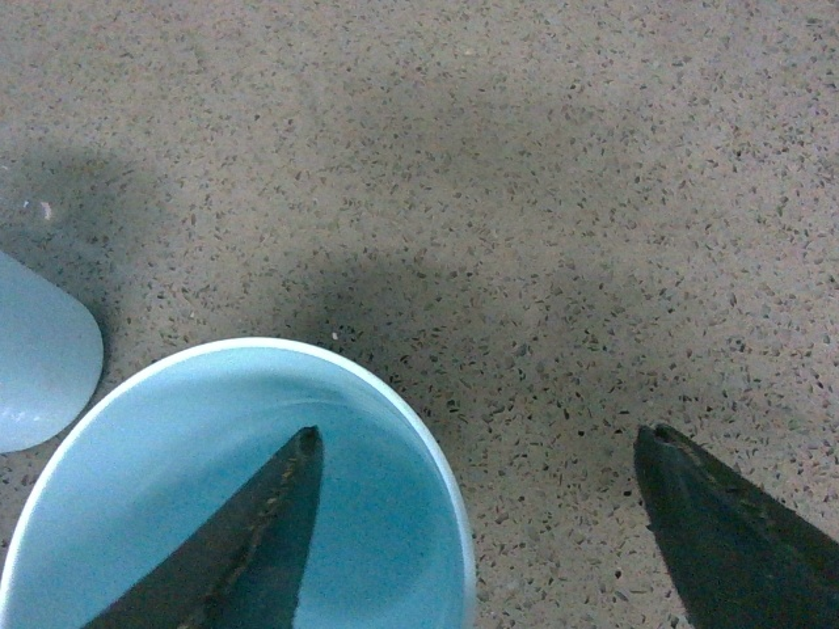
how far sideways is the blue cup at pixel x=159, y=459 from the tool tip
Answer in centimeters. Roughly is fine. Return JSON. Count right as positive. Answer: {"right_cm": -7}
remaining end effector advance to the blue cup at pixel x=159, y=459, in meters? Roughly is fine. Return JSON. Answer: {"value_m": 0.01}
